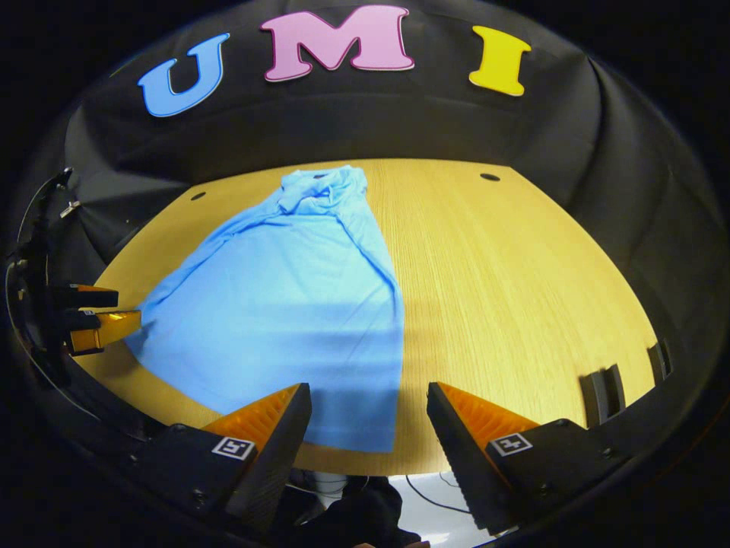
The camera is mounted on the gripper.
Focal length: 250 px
<question>how far away is the surface at (461, 324) from the camera in this shot
A: 22.4 cm
B: 38.6 cm
C: 13.0 cm</question>
<answer>A: 22.4 cm</answer>
<question>In this image, which is closer: the surface at (175, 366) or the surface at (287, 438)?
A: the surface at (287, 438)
B: the surface at (175, 366)</question>
<answer>A: the surface at (287, 438)</answer>
<question>Say the depth of the surface at (506, 247).
A: 18.1 cm
B: 10.6 cm
C: 30.8 cm</question>
<answer>C: 30.8 cm</answer>
